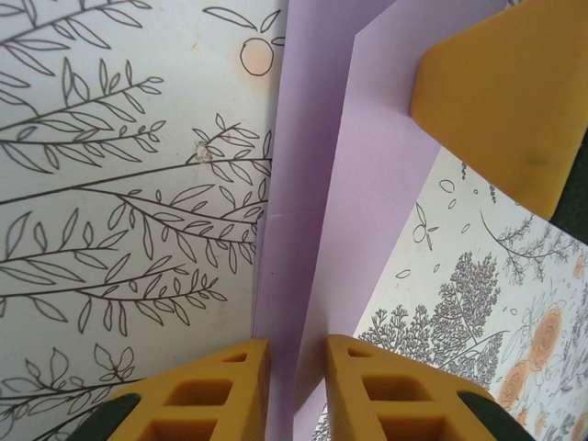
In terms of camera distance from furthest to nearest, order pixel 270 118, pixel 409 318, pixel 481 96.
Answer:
1. pixel 409 318
2. pixel 270 118
3. pixel 481 96

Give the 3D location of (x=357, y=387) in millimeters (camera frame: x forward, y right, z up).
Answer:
(66, 12, -31)

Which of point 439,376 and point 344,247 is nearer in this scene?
point 439,376

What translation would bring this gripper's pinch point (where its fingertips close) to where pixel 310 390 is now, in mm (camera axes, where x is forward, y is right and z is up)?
(7, 4, -13)

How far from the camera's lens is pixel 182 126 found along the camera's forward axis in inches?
2.88

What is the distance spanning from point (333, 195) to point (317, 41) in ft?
0.118

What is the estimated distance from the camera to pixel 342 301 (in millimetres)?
103

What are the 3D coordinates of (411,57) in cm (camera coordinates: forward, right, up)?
(8.7, 2.9, 4.0)

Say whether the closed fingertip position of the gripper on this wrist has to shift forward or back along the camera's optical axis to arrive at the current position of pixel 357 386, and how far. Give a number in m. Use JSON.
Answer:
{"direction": "back", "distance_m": 0.027}

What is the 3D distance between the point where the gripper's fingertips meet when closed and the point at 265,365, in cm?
1.2

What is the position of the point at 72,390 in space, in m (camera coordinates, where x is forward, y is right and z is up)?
(0.070, -0.043, -0.033)

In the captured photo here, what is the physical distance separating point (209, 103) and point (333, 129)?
2.9cm

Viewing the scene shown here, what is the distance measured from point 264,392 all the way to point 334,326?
2.9 centimetres

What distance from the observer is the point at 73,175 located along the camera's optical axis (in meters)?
0.064

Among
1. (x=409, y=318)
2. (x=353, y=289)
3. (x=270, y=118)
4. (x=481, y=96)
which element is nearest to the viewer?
(x=481, y=96)

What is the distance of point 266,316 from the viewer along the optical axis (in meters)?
0.093

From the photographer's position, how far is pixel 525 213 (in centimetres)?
17.0

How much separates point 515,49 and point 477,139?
1.5 centimetres

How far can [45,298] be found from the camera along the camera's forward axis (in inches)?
2.55

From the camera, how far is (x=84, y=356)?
0.070 meters

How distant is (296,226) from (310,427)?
0.063m

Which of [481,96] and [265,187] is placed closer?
[481,96]

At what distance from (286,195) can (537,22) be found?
0.185 feet

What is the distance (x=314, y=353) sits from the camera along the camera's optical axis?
9.9cm

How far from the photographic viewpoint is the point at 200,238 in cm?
8.0

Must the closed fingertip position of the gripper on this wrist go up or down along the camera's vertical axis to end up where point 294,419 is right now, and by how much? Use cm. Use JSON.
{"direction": "down", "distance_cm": 2.1}

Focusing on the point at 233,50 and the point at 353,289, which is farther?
the point at 353,289
